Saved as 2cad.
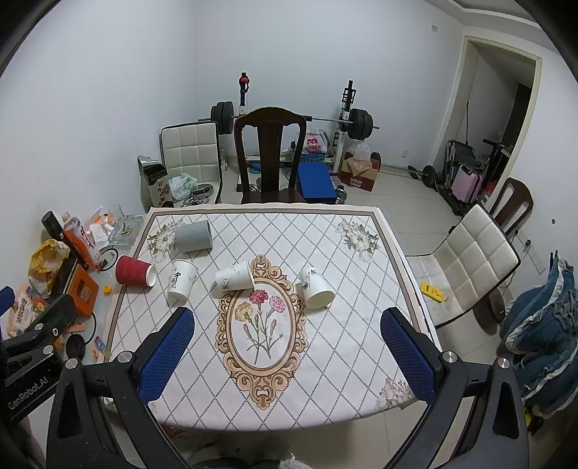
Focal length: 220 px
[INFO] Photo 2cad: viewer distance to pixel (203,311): 50.9 cm
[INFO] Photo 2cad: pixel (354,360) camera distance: 45.0 cm
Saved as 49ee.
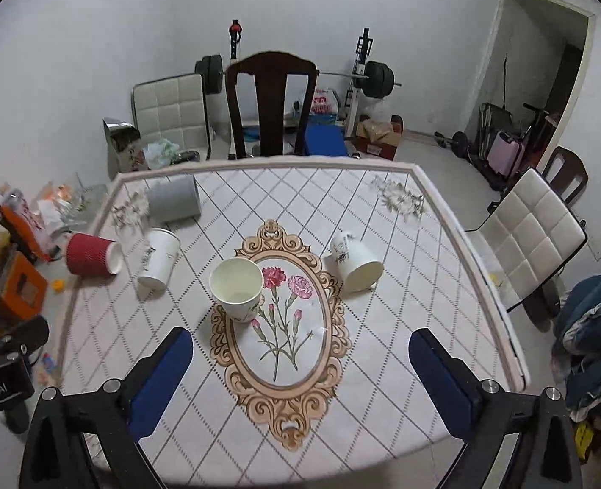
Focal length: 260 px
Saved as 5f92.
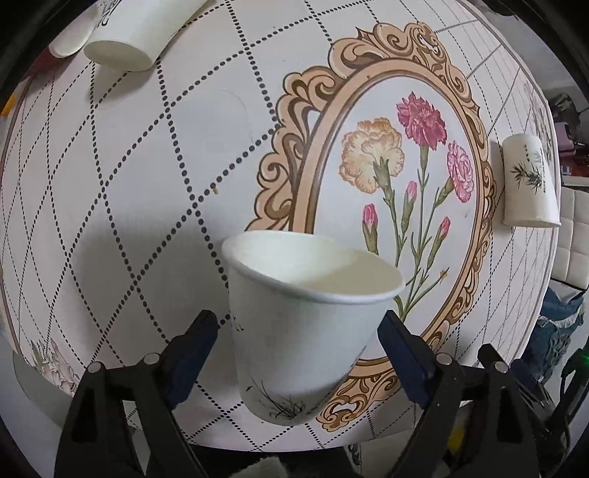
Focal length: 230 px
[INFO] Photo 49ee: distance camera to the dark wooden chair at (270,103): 108.1 cm
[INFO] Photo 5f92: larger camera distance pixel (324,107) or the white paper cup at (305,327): Pixel (324,107)
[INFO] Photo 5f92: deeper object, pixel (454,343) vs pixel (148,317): Pixel (454,343)
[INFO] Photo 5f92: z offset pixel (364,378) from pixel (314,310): 9.7 cm
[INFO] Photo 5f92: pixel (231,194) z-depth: 11.4 cm
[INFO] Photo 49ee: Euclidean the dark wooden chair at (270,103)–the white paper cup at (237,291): 102.2 cm
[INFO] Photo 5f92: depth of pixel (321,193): 12.2 cm
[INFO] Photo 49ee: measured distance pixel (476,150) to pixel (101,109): 331.9 cm
